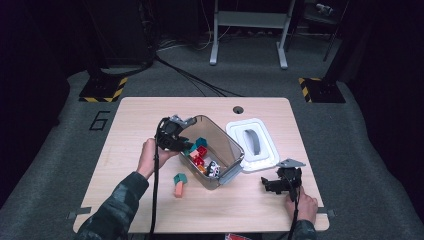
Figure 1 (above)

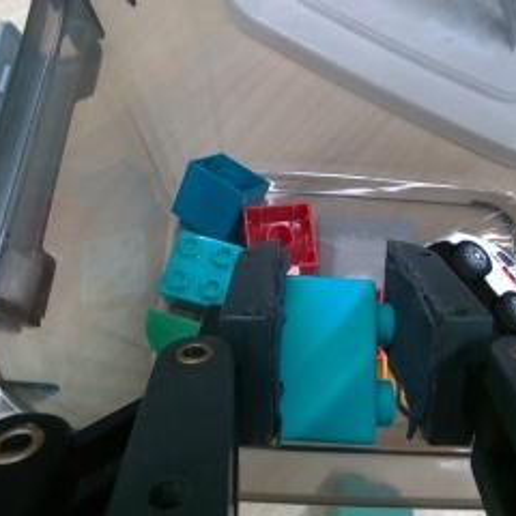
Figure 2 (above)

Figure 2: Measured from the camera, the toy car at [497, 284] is 198 mm away.
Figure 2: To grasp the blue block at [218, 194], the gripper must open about 31 mm.
